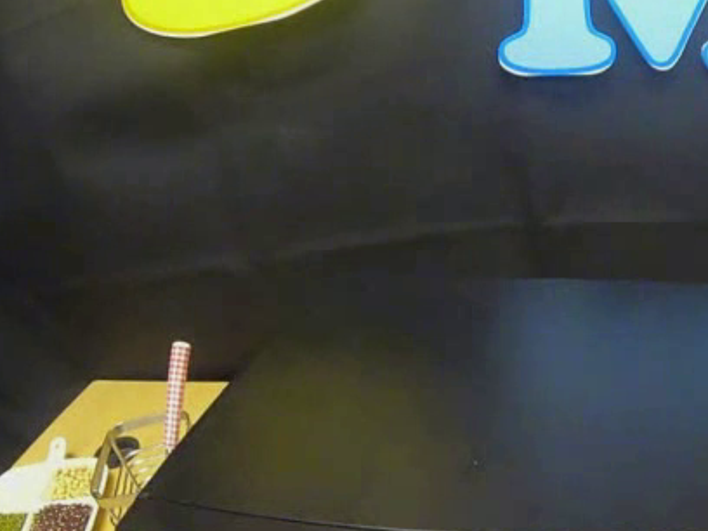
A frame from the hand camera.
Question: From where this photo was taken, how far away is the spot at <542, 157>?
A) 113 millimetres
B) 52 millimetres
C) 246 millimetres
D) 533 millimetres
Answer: D

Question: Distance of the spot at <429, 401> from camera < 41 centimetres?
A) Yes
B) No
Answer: A

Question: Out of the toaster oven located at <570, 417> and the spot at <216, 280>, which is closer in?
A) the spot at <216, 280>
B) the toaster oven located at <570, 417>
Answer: B

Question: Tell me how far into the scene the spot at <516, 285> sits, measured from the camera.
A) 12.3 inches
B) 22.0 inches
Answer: A

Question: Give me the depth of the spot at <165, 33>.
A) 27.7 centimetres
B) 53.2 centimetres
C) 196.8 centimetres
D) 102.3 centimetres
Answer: B

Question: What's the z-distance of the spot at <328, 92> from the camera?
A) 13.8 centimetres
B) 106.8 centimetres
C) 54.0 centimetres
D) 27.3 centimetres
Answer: C

